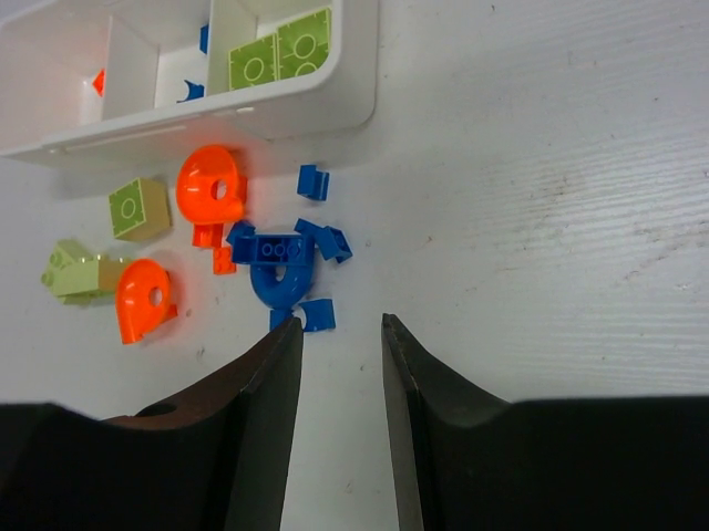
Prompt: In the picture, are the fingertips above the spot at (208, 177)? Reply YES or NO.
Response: NO

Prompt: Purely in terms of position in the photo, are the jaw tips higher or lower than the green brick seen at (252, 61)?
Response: lower

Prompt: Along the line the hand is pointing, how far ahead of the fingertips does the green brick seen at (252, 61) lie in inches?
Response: 6.3

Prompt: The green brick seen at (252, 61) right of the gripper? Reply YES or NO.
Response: NO

